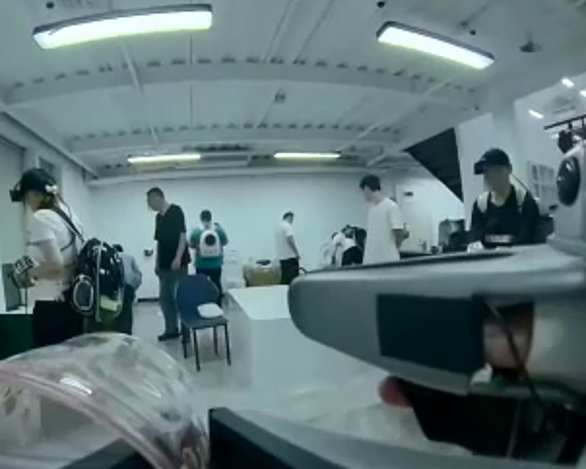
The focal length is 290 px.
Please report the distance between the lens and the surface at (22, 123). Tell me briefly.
Its depth is about 2.24 meters.
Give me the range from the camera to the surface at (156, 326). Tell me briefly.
Maybe 3.38 meters.
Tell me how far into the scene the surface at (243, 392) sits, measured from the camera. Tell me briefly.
It's roughly 1.91 meters from the lens.
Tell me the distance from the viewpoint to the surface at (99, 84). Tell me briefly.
Estimated at 2.18 meters.
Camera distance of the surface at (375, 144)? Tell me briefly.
Roughly 4.87 meters from the viewpoint.
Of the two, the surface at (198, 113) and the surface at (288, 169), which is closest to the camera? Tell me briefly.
Going with the surface at (198, 113).
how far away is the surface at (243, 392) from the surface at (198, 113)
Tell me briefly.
Somewhere around 3.28 meters.
